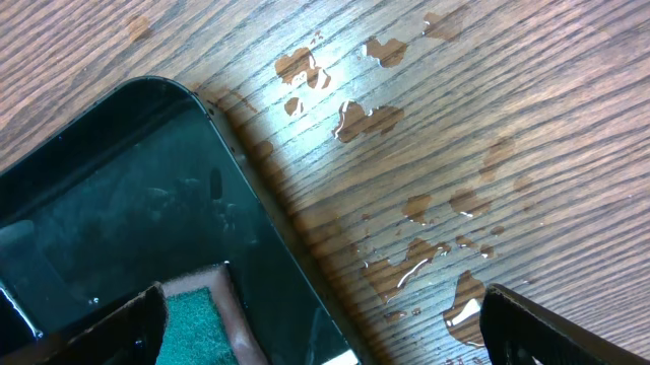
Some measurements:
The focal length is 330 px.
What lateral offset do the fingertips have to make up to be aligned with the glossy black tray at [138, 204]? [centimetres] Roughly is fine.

Left by 10 centimetres.

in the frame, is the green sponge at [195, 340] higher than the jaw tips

No.

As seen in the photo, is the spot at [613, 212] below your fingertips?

No.

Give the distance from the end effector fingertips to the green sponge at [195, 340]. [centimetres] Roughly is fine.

10 centimetres.

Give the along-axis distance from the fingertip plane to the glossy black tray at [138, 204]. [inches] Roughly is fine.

3 inches.

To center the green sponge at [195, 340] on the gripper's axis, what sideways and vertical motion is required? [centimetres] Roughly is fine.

Left by 6 centimetres and down by 6 centimetres.

